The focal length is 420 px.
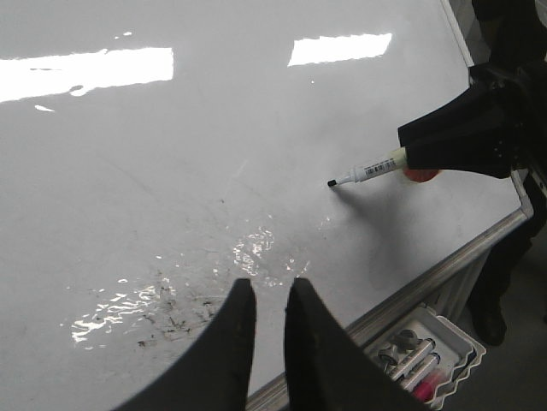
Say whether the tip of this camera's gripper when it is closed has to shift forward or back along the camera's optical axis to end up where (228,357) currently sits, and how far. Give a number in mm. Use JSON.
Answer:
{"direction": "back", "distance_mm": 42}

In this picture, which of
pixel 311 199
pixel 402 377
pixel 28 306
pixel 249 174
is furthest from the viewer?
pixel 402 377

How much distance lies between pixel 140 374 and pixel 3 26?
0.201 m

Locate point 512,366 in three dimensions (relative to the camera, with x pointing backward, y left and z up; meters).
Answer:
(-1.481, -0.830, -0.617)

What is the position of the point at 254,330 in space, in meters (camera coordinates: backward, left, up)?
(-0.101, 0.005, -0.034)

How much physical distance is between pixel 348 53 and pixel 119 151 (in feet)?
0.841

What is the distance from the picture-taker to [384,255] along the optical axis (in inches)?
15.04

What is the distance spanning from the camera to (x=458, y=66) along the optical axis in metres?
0.559

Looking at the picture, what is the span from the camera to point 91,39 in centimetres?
25.8

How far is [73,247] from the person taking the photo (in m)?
0.226

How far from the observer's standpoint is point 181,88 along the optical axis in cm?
29.2

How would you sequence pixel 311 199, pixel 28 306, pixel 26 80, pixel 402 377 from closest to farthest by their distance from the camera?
pixel 28 306 → pixel 26 80 → pixel 311 199 → pixel 402 377

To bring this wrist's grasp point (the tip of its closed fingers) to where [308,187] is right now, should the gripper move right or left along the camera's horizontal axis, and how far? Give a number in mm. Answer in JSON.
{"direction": "right", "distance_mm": 28}

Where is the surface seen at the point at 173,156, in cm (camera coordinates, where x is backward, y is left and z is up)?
(-27.6, 6.6, 2.1)

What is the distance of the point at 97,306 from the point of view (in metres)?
0.226

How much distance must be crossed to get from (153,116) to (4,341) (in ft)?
0.483

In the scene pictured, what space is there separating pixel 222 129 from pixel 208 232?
0.252 ft

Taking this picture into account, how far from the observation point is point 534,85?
11.71 inches

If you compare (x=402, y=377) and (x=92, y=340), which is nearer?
(x=92, y=340)

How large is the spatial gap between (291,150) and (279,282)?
0.351 feet

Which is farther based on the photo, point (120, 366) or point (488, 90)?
point (488, 90)

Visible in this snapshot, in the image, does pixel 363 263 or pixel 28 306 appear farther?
pixel 363 263

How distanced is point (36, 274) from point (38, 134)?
0.074m

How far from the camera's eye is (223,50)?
322 mm

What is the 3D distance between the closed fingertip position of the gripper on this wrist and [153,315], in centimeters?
15.0

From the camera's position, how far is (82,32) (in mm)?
255

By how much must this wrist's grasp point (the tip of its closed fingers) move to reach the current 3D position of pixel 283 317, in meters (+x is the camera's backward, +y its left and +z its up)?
(-0.182, -0.007, -0.058)
